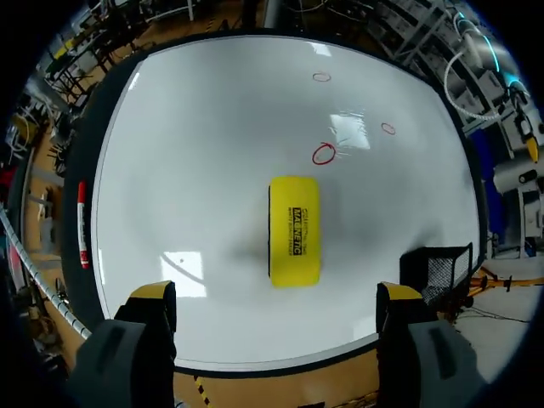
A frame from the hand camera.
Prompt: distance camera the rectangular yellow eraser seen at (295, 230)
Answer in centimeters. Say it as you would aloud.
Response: seventeen centimetres

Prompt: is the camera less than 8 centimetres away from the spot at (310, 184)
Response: nope

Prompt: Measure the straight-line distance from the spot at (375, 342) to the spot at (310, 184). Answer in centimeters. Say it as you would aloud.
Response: twenty-six centimetres

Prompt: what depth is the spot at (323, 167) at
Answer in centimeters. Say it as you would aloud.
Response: twenty-one centimetres

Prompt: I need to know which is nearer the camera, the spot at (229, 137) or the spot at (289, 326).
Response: the spot at (289, 326)

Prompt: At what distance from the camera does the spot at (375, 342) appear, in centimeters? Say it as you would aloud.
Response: eighteen centimetres

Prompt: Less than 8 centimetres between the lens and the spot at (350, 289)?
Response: nope

